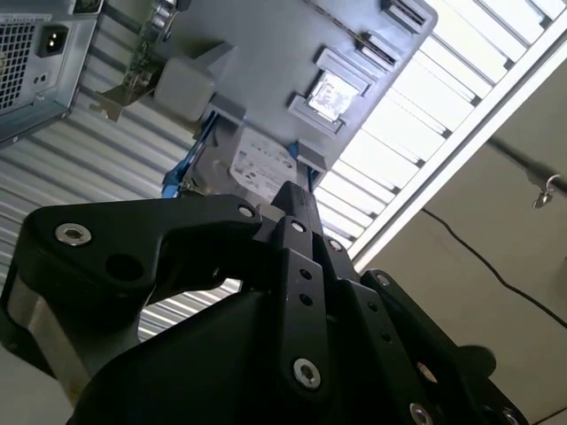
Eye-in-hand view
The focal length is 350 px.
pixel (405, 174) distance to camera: 15.1 inches
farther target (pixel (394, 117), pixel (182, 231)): Pixel (394, 117)
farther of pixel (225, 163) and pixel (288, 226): Pixel (225, 163)
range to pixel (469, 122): 13.9 inches
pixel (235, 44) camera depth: 12.3 inches
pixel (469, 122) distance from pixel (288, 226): 12.5 inches
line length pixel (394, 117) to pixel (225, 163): 7.4 inches
